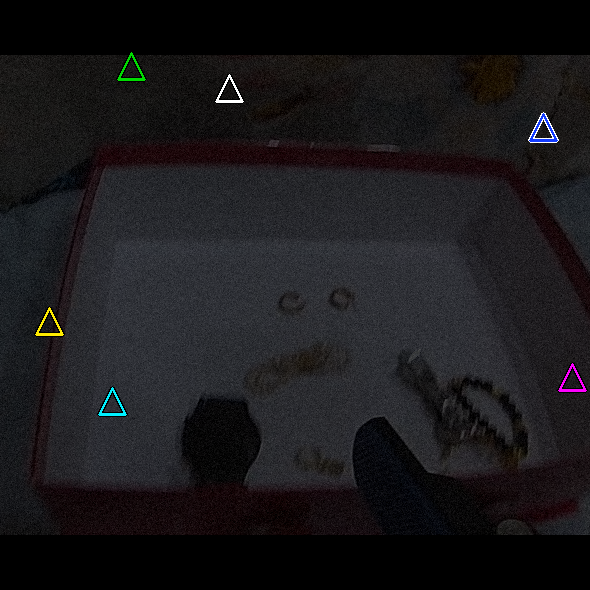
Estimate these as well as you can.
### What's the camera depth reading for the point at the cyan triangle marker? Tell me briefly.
It's about 30.1 cm away.

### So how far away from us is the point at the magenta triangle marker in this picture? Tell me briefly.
Roughly 32.5 cm from the viewpoint.

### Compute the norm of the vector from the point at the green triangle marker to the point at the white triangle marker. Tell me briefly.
Around 8.1 cm, point to point.

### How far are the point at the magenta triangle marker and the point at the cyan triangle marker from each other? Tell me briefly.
Roughly 30.5 cm in a straight line.

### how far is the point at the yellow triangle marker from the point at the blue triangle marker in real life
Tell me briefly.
That's roughly 50.7 cm.

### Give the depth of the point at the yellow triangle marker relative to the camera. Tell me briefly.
Estimated at 33.7 cm.

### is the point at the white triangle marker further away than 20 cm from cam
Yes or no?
Yes

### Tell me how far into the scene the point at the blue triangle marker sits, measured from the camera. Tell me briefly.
Estimated at 49.6 cm.

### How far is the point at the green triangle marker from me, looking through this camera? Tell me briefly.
The point at the green triangle marker sits about 36.9 cm away.

